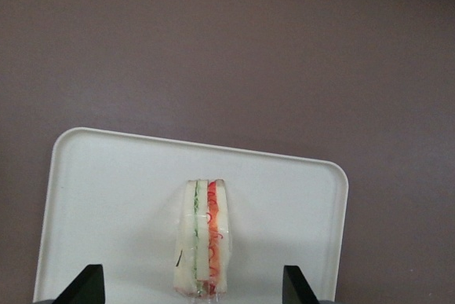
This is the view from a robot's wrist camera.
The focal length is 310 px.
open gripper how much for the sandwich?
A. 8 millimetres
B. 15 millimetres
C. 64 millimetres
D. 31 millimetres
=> C
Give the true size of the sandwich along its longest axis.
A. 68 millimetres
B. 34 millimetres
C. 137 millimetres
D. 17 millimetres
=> C
